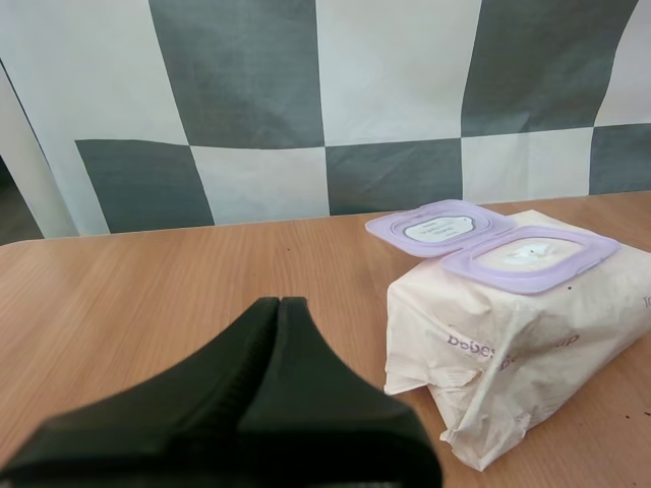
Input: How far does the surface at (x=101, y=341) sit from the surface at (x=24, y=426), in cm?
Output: 7.2
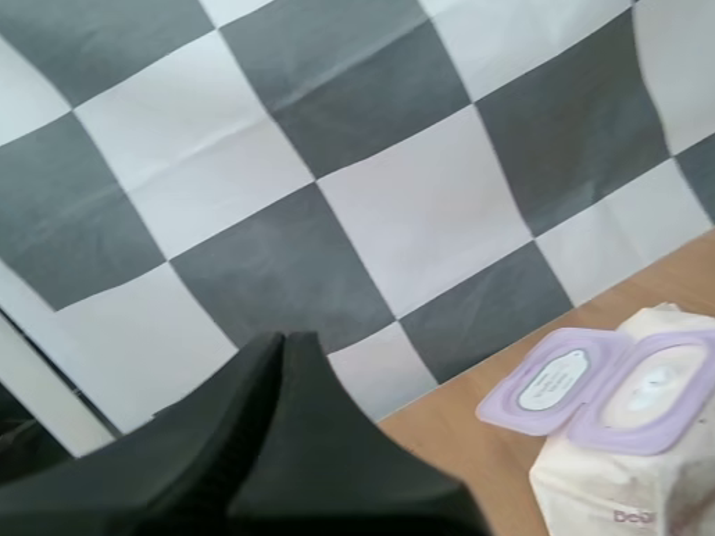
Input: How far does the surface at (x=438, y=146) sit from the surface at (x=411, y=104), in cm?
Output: 4.4
